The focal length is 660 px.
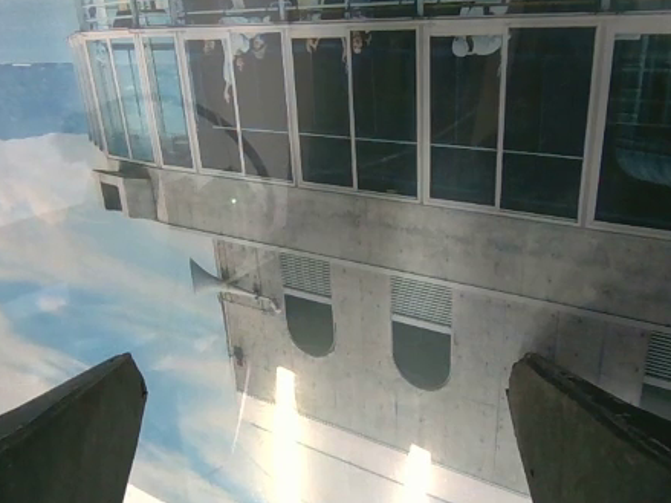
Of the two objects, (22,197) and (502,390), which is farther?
(22,197)

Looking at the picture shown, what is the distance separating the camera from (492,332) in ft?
0.50

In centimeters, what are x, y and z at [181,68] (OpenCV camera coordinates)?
(-4.2, -4.9, 18.1)

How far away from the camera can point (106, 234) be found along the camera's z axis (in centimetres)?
22.8

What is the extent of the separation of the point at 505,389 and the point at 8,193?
204mm

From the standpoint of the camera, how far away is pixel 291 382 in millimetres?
199

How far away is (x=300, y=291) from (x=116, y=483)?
0.242ft

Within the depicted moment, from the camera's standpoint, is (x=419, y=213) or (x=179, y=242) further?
(x=179, y=242)

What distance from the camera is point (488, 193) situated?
142mm

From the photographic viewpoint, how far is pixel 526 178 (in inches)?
5.33

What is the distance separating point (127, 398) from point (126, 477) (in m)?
0.02

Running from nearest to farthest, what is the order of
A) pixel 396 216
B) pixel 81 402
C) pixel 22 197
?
1. pixel 81 402
2. pixel 396 216
3. pixel 22 197

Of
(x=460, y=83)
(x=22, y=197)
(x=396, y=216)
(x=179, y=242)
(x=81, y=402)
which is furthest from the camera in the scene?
(x=22, y=197)

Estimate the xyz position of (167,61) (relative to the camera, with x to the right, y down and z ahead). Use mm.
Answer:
(-46, -52, 183)

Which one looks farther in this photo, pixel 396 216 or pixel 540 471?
pixel 396 216

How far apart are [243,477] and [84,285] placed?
94mm

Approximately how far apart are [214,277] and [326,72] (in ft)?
0.25

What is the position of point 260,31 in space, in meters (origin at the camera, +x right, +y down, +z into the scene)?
(-0.018, -0.053, 0.162)

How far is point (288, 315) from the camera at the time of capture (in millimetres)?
190

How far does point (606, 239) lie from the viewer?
0.427 ft

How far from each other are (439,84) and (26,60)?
0.15 meters

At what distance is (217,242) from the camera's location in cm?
19.6

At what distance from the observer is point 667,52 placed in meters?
0.11
